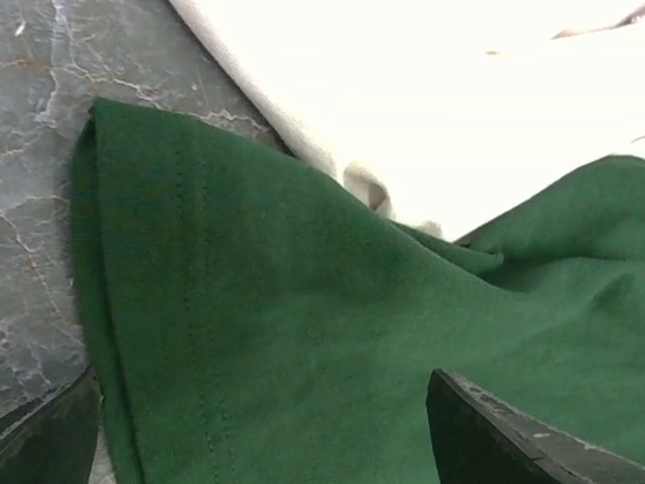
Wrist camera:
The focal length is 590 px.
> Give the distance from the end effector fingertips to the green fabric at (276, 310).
28 mm away.
